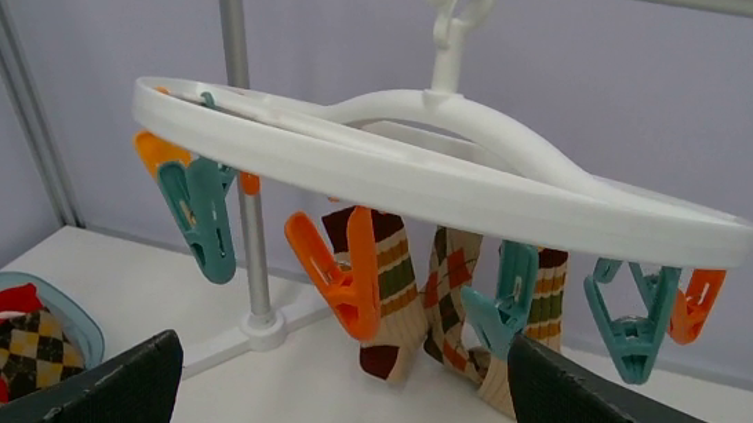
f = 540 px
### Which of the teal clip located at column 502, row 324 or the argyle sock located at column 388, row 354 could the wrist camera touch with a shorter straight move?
the teal clip

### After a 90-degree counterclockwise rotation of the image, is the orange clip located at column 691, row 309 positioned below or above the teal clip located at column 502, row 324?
above

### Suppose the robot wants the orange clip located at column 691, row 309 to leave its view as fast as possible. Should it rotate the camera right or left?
left

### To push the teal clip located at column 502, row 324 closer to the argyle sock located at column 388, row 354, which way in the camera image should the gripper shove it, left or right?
left

